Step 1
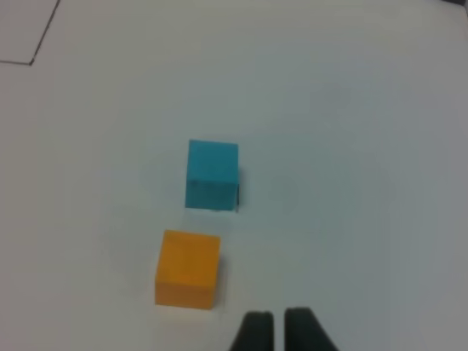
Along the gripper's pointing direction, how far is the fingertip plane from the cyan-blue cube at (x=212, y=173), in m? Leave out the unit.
0.277

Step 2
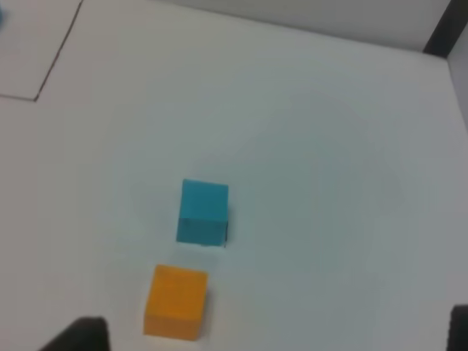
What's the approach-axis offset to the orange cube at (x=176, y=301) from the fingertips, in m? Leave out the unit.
0.221

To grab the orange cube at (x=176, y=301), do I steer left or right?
left

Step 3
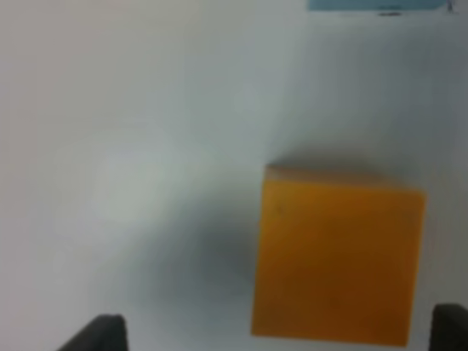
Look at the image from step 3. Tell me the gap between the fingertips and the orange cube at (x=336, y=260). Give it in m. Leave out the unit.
0.025

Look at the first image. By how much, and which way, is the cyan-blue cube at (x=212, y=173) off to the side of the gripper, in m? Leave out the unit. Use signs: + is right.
-0.035

